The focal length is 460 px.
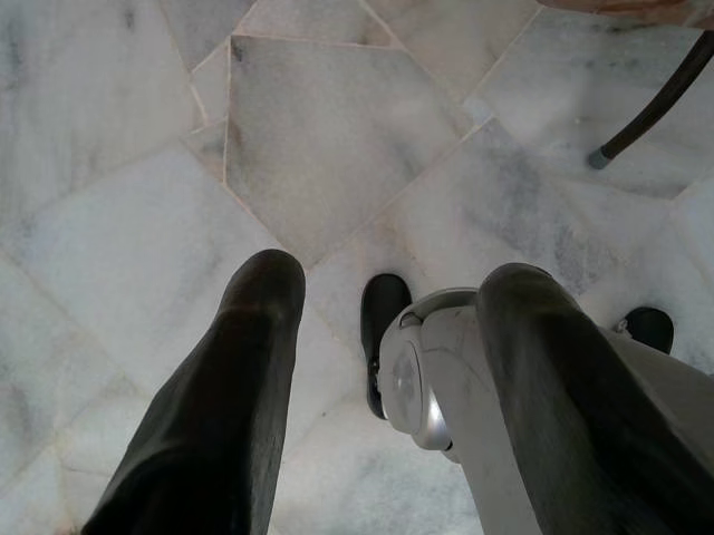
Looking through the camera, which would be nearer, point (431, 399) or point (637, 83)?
point (431, 399)

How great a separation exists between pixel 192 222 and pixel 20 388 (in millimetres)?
337

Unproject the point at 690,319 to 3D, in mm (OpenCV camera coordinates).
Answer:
(452, 73, 614)

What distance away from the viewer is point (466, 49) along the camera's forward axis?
24.20 inches

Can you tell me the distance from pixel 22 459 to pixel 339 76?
69.3 centimetres

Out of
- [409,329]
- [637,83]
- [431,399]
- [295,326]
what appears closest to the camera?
[295,326]

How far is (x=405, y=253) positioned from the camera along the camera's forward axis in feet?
2.04

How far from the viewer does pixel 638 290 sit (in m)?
0.62

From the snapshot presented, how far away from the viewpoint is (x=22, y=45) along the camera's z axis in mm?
632

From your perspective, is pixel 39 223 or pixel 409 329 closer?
pixel 409 329

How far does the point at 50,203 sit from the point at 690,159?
881 millimetres

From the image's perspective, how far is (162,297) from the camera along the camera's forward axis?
62.8cm

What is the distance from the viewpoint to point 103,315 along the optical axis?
630 mm

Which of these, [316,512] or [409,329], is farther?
[316,512]

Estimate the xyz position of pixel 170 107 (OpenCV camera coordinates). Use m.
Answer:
(-0.261, -0.218, 0.625)

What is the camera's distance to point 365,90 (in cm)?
61.9

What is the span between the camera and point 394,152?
24.41 inches

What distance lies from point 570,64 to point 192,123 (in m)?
0.52

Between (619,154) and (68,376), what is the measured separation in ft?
2.69

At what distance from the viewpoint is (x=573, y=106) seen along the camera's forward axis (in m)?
0.61

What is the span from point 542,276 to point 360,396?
21.99 inches

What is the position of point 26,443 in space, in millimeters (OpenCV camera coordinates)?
(-466, 249, 634)

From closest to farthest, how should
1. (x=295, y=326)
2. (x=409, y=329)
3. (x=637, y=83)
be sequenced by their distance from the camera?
(x=295, y=326) → (x=409, y=329) → (x=637, y=83)
